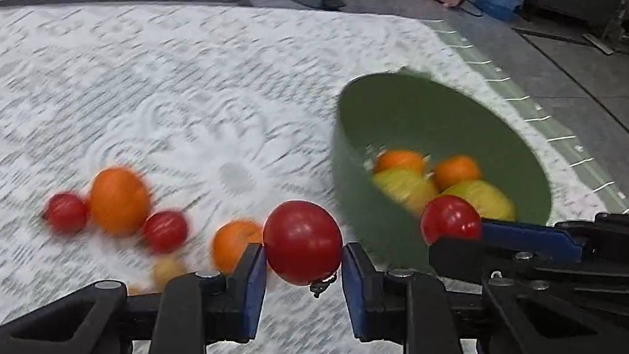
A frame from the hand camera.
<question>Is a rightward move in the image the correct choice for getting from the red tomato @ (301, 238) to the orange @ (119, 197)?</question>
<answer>no</answer>
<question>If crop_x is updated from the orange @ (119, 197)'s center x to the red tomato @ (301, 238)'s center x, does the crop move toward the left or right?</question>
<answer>right</answer>
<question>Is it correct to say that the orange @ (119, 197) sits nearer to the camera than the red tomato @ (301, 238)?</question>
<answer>no</answer>
